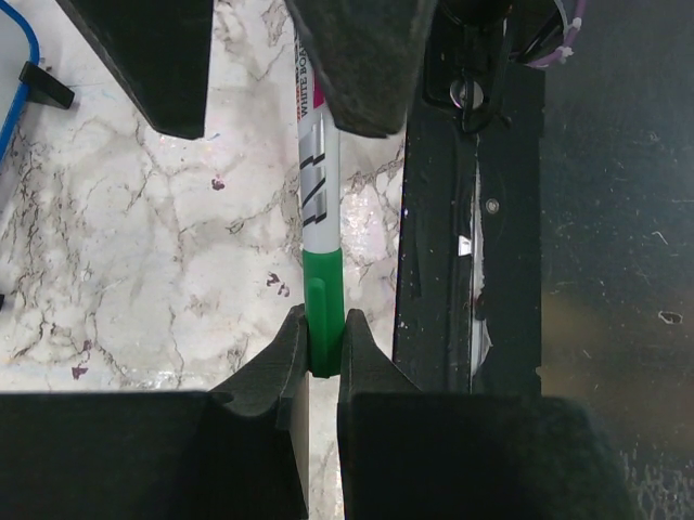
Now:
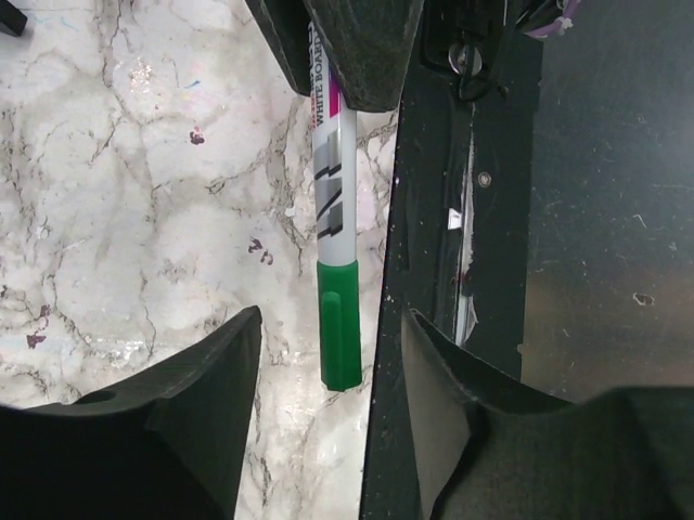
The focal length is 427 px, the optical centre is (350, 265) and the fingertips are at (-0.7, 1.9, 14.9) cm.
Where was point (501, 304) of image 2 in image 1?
[516, 327]
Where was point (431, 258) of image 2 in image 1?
[442, 284]
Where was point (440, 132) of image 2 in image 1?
[446, 164]
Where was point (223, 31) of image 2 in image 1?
[240, 88]
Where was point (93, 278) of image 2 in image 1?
[128, 315]
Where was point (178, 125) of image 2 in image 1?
[201, 173]
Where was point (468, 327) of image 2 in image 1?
[483, 351]
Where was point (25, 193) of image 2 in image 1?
[71, 241]
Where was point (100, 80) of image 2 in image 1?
[134, 140]
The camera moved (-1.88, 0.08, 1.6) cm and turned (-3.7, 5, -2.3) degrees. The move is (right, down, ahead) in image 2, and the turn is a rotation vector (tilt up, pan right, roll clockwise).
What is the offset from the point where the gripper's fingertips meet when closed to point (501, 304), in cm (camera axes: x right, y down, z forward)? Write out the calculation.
In image 1: (516, 327)
Lens distortion: small
Without the rotation = (516, 327) rotated by (3.7, -5, 2.3) degrees = (471, 303)
Parallax in x = 471 - 501 = -30 px
Pixels from centre = 471 - 350 = 121 px
Depth = (focal length * move right - pixels from centre * move ahead) / parallax = (427 * (-1.88) - 121 * 1.6) / (-30) = (-802.76 - 193.6) / (-30) = -996.36 / (-30) = 33.2 cm
Right of the camera = (x - centre x) * depth / focal length = (501 - 350) * 33.2 / 427 = 11.7 cm
Down from the camera = (y - centre y) * depth / focal length = (304 - 265) * 33.2 / 427 = 3.0 cm
From the fingertips = (right, down, depth) - fingertips = (11.7, 3.0, 33.2) - (-0.7, 1.9, 14.9) = (12.4, 1.1, 18.3) cm
Between the fingers? no
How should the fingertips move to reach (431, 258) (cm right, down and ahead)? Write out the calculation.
In image 1: (442, 284)
Lens distortion: small
Without the rotation = (442, 284) rotated by (3.7, -5, 2.3) degrees = (403, 259)
Parallax in x = 403 - 431 = -28 px
Pixels from centre = 403 - 350 = 53 px
Depth = (focal length * move right - pixels from centre * move ahead) / parallax = (427 * (-1.88) - 53 * 1.6) / (-28) = (-802.76 - 84.8) / (-28) = -887.56 / (-28) = 31.7 cm
Right of the camera = (x - centre x) * depth / focal length = (431 - 350) * 31.7 / 427 = 6.0 cm
Down from the camera = (y - centre y) * depth / focal length = (258 - 265) * 31.7 / 427 = -0.5 cm
From the fingertips = (right, down, depth) - fingertips = (6.0, -0.5, 31.7) - (-0.7, 1.9, 14.9) = (6.7, -2.4, 16.8) cm
Between the fingers? no
